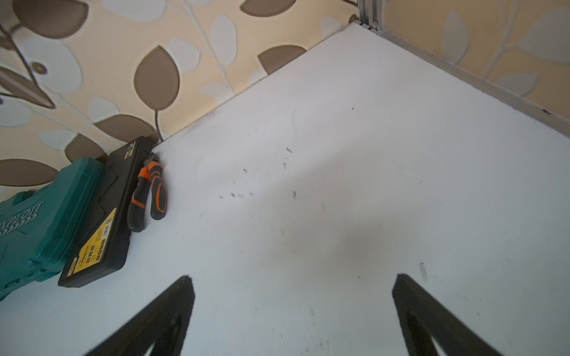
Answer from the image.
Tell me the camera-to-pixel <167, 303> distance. Around 7.8 centimetres
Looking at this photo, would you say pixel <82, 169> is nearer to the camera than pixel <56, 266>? No
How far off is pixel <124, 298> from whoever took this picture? Around 26.2 centimetres
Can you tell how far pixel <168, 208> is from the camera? Around 32.3 centimetres
